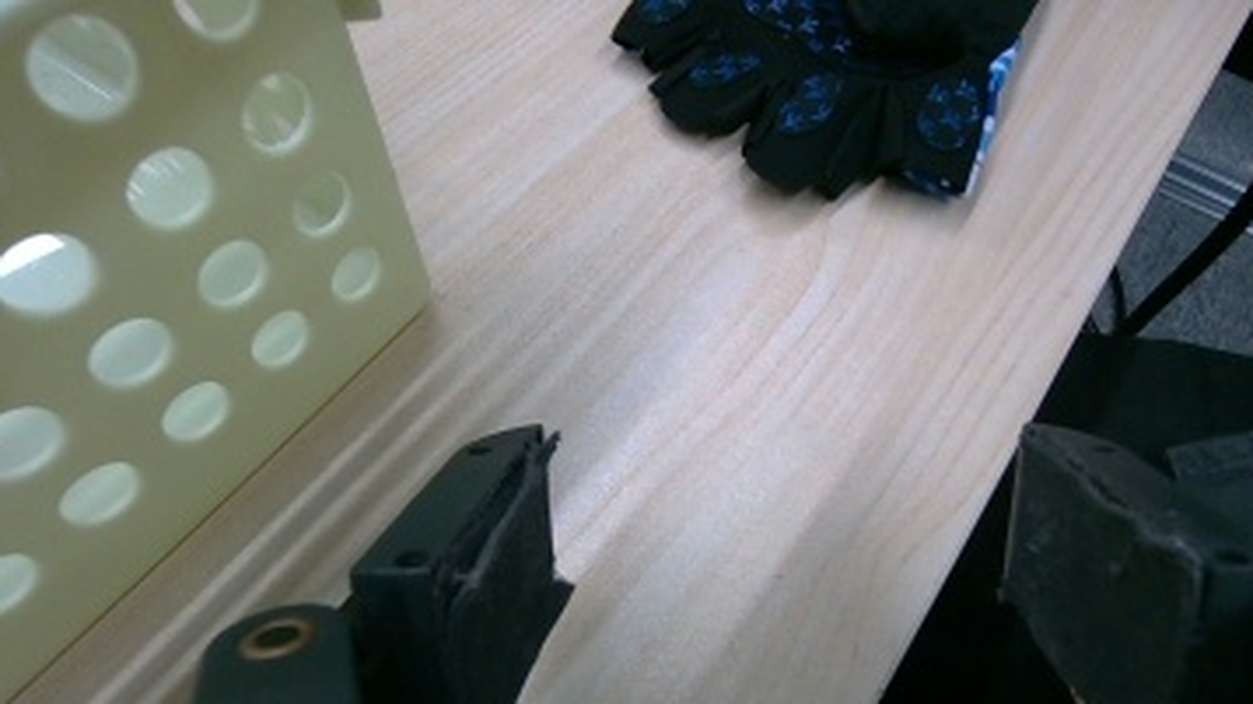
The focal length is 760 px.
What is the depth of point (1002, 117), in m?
0.182
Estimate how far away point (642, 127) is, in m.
0.170
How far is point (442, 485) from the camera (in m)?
0.081
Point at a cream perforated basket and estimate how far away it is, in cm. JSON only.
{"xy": [204, 274], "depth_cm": 9.4}
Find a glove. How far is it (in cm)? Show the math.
Location: (862, 78)
Endpoints: (659, 99), (995, 99)
Apparent size = 995 - 659 = 336 px
Physical size: about 7.4 cm
Depth = focal length * physical size / apparent size = 760 * 7.4 / 336 = 16.7 cm
